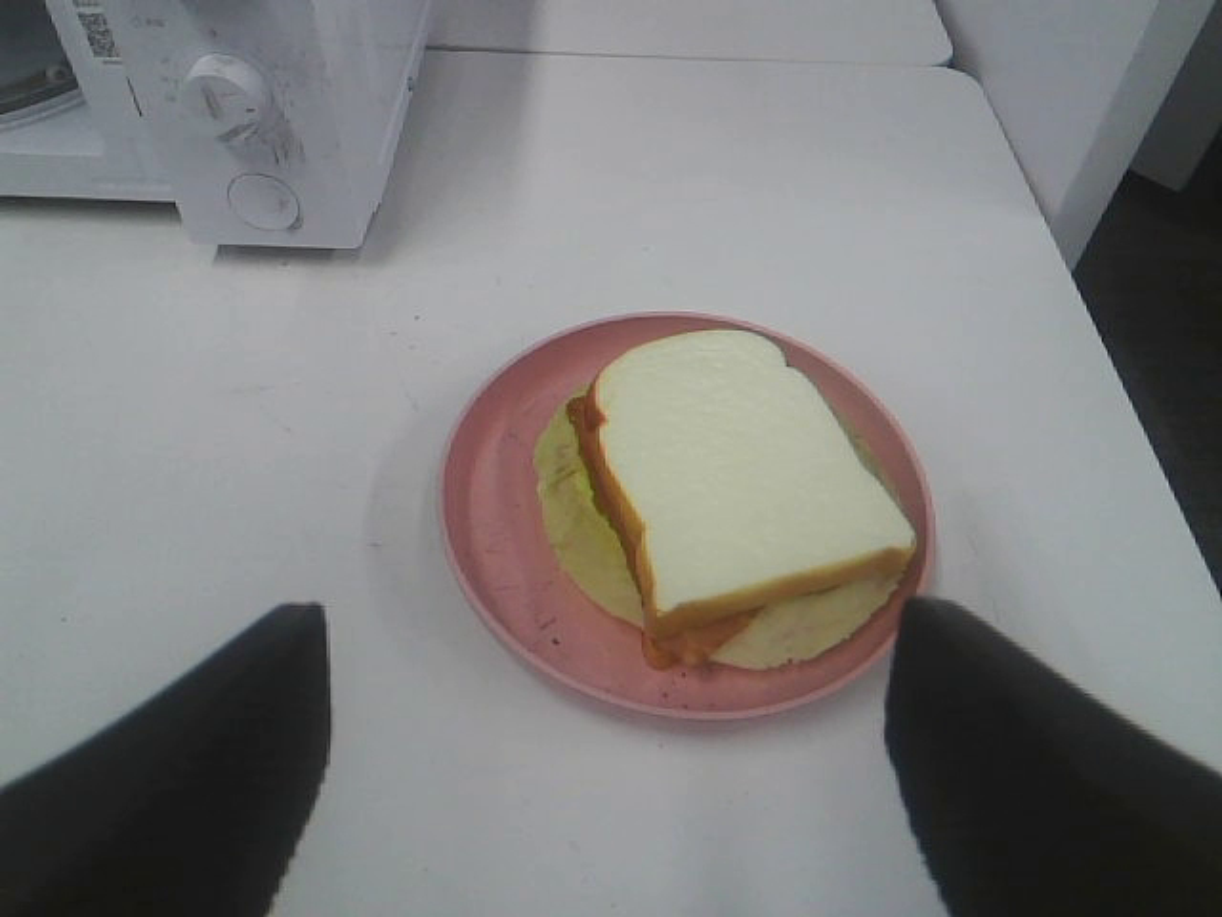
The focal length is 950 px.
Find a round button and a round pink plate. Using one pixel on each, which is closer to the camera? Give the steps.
Round button: at (264, 201), depth ≈ 49.1 cm
Round pink plate: at (524, 597), depth ≈ 39.3 cm
Compare the depths: 39.3 < 49.1
Closer to the camera: round pink plate
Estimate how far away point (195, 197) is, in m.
0.490
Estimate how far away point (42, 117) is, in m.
0.524
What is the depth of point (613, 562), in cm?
38.1
